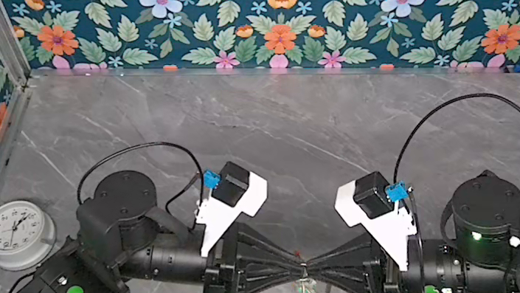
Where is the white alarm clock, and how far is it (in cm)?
(12, 235), 92.8 cm
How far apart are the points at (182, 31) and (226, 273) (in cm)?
75.9
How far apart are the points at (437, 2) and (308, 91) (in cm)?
32.8
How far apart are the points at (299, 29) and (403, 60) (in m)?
0.260
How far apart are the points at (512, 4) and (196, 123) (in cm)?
71.1
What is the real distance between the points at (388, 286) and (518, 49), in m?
0.934
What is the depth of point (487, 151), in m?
1.102
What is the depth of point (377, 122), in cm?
114.6
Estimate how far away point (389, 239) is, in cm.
49.9
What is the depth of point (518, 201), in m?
0.446
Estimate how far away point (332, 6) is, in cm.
114.0
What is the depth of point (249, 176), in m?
0.528
